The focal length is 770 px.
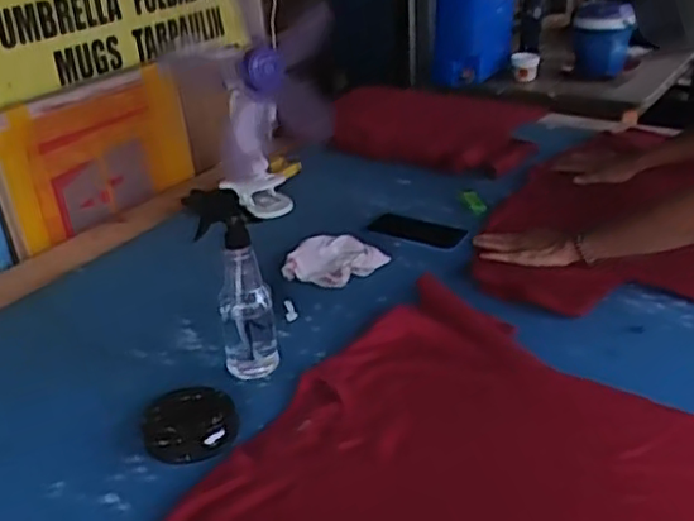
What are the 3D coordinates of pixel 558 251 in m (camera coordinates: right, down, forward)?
(0.324, -0.015, 1.185)

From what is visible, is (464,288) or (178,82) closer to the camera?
(464,288)

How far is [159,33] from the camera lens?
1.628 m

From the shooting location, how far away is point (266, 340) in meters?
1.059

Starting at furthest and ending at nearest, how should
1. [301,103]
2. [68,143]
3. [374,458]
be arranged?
[301,103] → [68,143] → [374,458]

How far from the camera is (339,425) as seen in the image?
91.5 centimetres

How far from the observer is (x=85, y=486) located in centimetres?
86.2

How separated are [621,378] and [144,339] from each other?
665mm

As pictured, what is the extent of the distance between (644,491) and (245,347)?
49.6 centimetres

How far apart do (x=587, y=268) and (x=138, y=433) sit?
687 mm

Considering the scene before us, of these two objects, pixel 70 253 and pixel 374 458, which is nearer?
pixel 374 458

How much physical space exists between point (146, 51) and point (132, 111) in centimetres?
15.9

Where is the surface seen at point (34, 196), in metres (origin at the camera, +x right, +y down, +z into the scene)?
(-0.577, -0.118, 1.415)

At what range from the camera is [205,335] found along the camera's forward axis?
3.579 ft

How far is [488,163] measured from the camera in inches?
61.86

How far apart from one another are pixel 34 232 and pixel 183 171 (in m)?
0.408

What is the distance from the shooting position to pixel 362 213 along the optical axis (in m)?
1.447

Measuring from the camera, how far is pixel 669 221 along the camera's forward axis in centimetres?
113.3

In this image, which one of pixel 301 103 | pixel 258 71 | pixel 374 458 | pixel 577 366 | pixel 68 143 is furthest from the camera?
pixel 301 103

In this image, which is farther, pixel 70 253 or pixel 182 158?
pixel 182 158

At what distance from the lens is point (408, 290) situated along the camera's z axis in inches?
45.04

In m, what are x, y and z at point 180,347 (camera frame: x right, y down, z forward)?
(-0.234, 0.122, 1.077)

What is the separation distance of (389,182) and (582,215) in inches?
14.50
